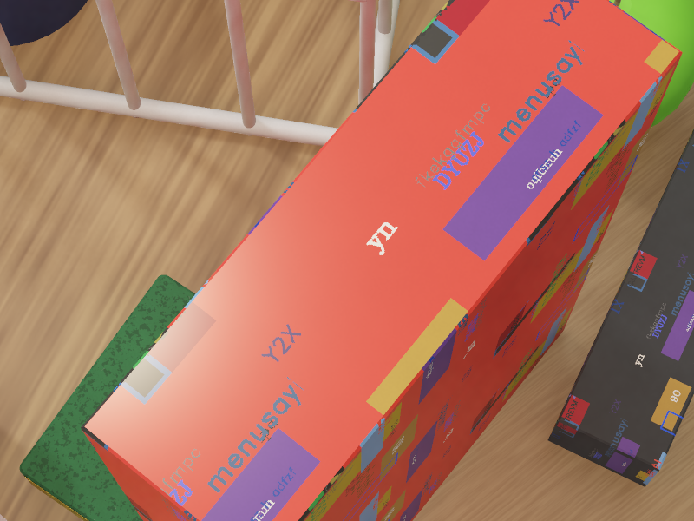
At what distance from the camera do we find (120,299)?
0.79m

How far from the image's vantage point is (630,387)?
73.5 centimetres

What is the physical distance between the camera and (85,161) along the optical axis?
0.81 metres

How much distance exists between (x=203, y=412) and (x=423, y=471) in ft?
0.66

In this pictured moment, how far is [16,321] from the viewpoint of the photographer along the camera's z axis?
0.78 metres

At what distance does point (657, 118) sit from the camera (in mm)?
767

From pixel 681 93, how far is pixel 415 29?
0.423 feet

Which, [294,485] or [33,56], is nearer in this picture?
[294,485]

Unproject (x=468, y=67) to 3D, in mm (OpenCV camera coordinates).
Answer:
(33, -53, 500)

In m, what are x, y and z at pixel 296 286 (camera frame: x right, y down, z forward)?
(-0.013, 0.007, 0.481)

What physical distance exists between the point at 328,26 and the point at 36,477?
242mm

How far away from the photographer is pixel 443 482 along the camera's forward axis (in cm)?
76.3

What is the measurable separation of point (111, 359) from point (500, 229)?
0.30 m

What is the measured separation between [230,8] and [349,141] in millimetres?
205

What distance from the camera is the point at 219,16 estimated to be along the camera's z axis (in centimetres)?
82.6

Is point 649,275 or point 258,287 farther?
point 649,275

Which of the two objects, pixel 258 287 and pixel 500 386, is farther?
pixel 500 386

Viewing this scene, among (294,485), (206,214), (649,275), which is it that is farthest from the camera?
(206,214)

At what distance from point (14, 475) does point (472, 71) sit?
0.35 metres

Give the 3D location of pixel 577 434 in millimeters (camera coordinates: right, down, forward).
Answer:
(93, 70, 736)

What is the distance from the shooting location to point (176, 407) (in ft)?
1.55

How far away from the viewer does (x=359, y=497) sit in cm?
53.9

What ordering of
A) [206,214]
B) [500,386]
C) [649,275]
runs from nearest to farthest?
[500,386], [649,275], [206,214]
